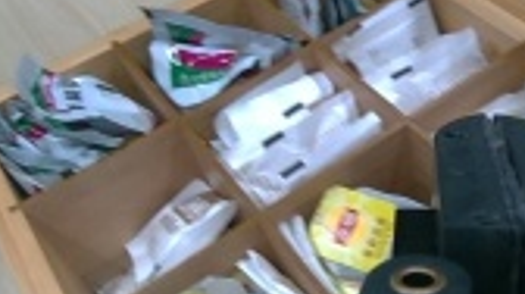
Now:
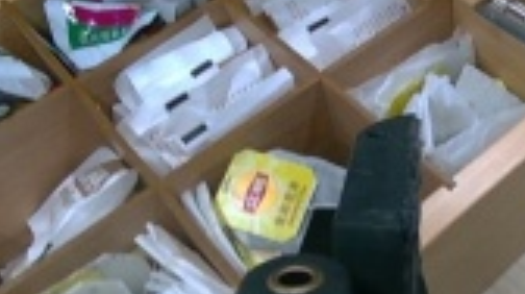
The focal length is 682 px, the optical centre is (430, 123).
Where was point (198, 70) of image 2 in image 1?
[289, 111]
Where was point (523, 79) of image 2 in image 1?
out of view
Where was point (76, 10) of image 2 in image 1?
[181, 53]
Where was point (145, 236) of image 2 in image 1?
[246, 261]
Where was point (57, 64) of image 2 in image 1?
[163, 101]
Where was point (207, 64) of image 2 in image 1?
[298, 106]
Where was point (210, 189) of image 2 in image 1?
[305, 221]
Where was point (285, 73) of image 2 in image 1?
[373, 117]
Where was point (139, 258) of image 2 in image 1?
[238, 282]
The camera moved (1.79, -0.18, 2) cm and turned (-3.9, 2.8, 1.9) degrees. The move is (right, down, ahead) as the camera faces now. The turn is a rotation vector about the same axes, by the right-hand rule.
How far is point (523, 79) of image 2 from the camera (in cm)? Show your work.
In image 1: out of view, so can't triangulate
Depth by eye ≈ 27.9 cm
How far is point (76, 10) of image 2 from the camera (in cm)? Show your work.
In image 1: (181, 53)
Lens distortion: small
Without the rotation = (181, 53) rotated by (3.9, -2.8, -1.9) degrees = (137, 13)
Parallax in x = 137 - 76 = 61 px
Pixels from centre = 137 - 430 = -293 px
Depth = (focal length × move right - pixels from centre × move ahead) / parallax = (682 × 1.79 - (-293) × 2) / 61 = (1220.78 - (-586)) / 61 = 1806.78 / 61 = 29.6 cm
